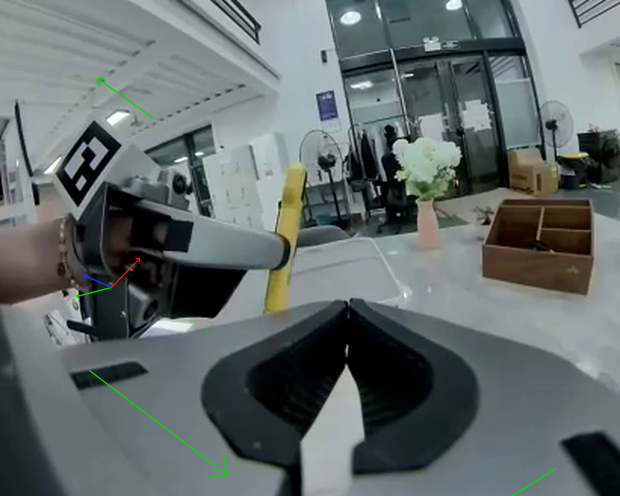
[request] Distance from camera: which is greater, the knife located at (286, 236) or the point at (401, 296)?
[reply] the point at (401, 296)
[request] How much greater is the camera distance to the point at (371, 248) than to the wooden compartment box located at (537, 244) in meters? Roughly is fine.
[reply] ~0.20 meters
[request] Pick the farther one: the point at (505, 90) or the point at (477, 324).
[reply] the point at (505, 90)
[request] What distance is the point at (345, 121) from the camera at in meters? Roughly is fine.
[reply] ~3.05 meters
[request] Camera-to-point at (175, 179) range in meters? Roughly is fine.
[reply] ~0.19 meters
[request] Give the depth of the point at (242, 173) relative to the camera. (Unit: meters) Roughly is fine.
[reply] ~3.38 meters
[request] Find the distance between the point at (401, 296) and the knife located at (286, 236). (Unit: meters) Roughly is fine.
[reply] ~0.21 meters
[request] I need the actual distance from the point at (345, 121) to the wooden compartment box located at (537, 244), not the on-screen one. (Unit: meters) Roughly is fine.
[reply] ~3.37 meters
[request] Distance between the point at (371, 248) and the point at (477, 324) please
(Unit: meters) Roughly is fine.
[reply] ~0.25 meters
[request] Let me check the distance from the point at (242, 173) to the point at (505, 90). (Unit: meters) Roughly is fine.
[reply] ~4.69 meters
